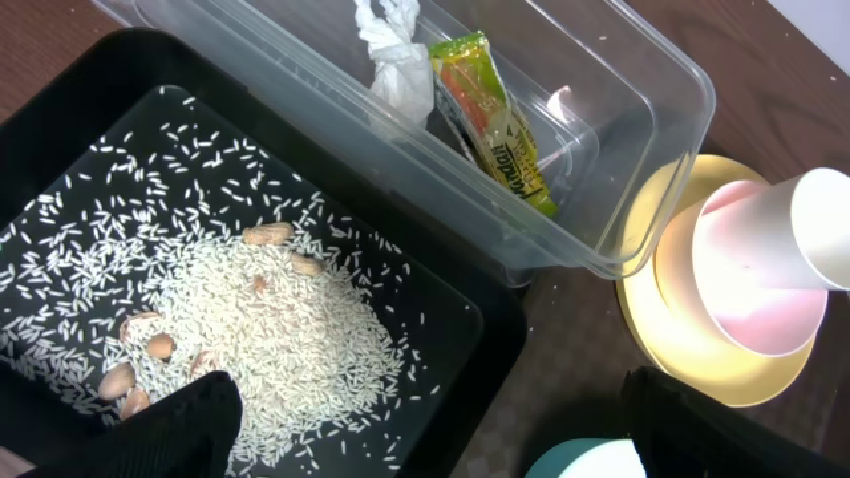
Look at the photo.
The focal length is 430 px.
Shift needed to aim at the yellow-green snack wrapper, excluding any forward motion in inches? Number only. Use signs: + is right and down. (1.3, -1.0)
Which way is the yellow plate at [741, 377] from the gripper, left or right? right
How should I move, left or right, to get my gripper in line with the white tissue? left
Say the depth of the yellow plate. (Unit: inches) Number only. 12.4
